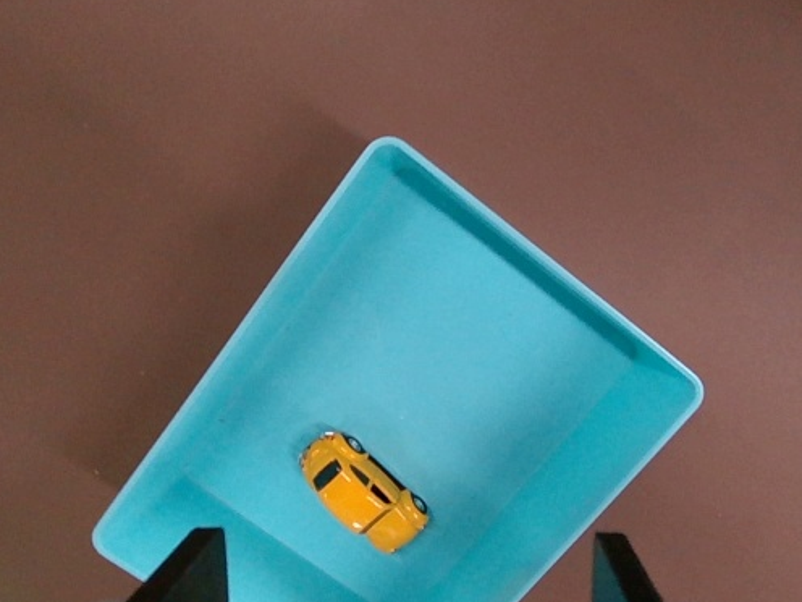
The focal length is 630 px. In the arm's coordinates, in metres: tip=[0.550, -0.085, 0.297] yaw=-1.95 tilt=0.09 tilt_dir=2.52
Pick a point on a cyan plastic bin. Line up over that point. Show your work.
Cyan plastic bin: pixel (414, 327)
Where the gripper would land: (446, 316)
Offset right in the image ~ -0.024 m
Offset up in the image ~ -0.008 m
Image right, in the arm's axes = (cos(yaw), sin(yaw)) = (cos(-1.95), sin(-1.95)) = (-0.370, -0.929)
Image up, in the arm's axes = (-sin(yaw), cos(yaw)) = (0.929, -0.370)
Move = offset right * image right + offset up * image up = -0.024 * (-0.370, -0.929) + (-0.008) * (0.929, -0.370) = (0.001, 0.025) m
Target = tip + move = (0.550, -0.085) + (0.001, 0.025) = (0.551, -0.060) m
Length of the move = sqrt(0.001**2 + 0.025**2) = 0.025 m
Lined up before moving (within 0.02 m)? 0.025 >= 0.02, so no
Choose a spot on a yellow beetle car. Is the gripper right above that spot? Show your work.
Yellow beetle car: pixel (353, 486)
Where the gripper would land: (446, 316)
Offset right in the image ~ -0.069 m
Offset up in the image ~ -0.120 m
Image right, in the arm's axes = (cos(yaw), sin(yaw)) = (cos(-1.95), sin(-1.95)) = (-0.370, -0.929)
Image up, in the arm's axes = (-sin(yaw), cos(yaw)) = (0.929, -0.370)
Move = offset right * image right + offset up * image up = -0.069 * (-0.370, -0.929) + (-0.120) * (0.929, -0.370) = (-0.086, 0.109) m
Target = tip + move = (0.550, -0.085) + (-0.086, 0.109) = (0.464, 0.024) m
Length of the move = sqrt((-0.086)**2 + 0.109**2) = 0.139 m
Lined up (within 0.02 m)? 0.139 >= 0.02, so no
